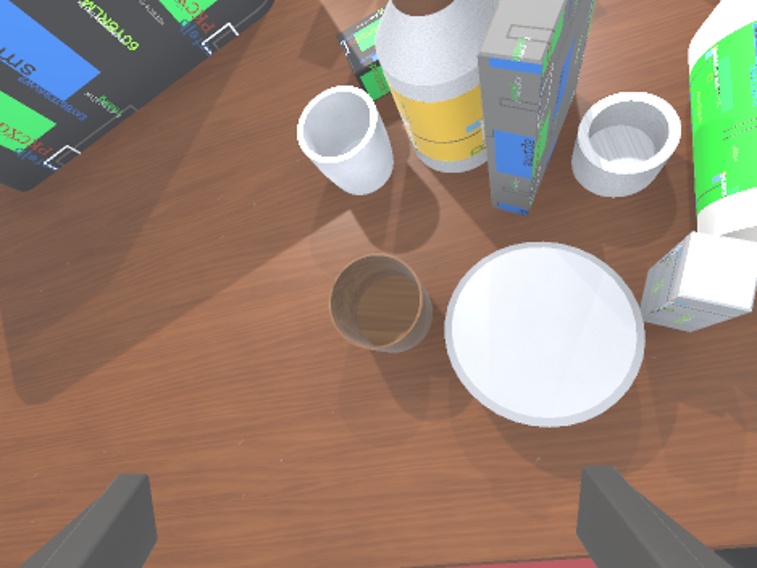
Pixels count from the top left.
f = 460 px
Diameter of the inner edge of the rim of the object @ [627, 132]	3 centimetres
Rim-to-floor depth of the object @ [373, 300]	4 centimetres
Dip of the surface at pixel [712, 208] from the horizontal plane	76 degrees
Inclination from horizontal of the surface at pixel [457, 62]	58 degrees
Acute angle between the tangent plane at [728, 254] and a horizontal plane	0 degrees
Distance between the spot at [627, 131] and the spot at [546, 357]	13 centimetres
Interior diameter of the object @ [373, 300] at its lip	5 centimetres
